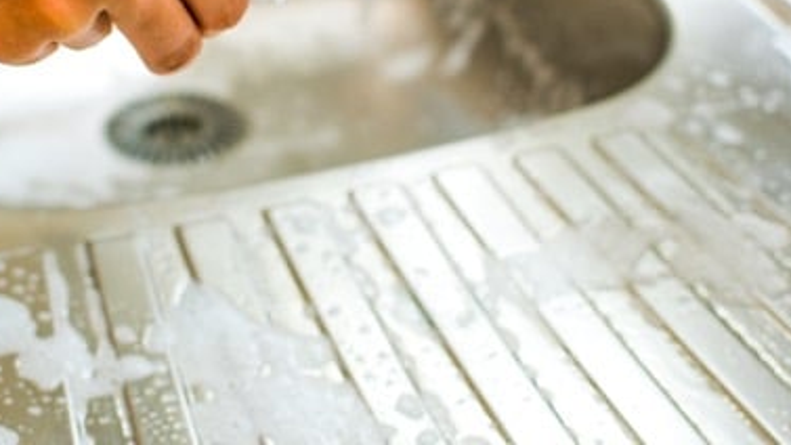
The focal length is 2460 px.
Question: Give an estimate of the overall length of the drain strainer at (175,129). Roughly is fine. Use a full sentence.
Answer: Measured along its longest side, the drain strainer at (175,129) is about 7 centimeters.

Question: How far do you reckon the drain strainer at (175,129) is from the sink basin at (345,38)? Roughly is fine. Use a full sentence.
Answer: The distance of the drain strainer at (175,129) from the sink basin at (345,38) is about 11 centimeters.

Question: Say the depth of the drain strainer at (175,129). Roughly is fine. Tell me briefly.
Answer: The drain strainer at (175,129) sits 121 centimeters from the camera.

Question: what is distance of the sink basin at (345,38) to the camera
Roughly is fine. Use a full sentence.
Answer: Looking through the camera, the sink basin at (345,38) is about 125 centimeters away.

